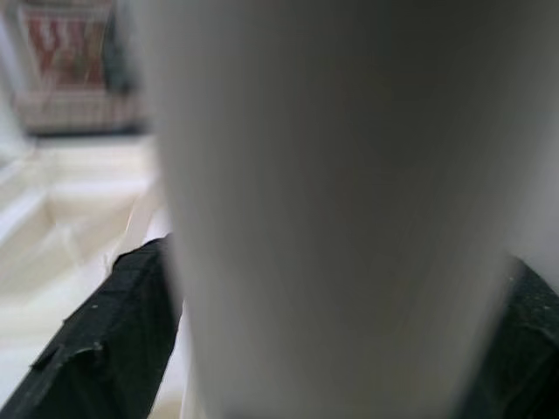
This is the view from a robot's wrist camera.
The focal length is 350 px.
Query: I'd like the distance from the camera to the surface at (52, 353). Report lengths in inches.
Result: 2.4 inches.
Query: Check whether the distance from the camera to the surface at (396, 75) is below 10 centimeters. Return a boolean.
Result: true
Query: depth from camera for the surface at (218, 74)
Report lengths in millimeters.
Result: The camera is 76 millimeters from the surface at (218, 74).
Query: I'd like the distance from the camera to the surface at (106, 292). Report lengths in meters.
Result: Maybe 0.066 meters.
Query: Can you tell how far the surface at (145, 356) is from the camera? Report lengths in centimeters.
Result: I'd estimate 7.2 centimeters.
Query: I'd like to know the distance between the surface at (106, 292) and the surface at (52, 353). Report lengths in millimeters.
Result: ~12 millimeters
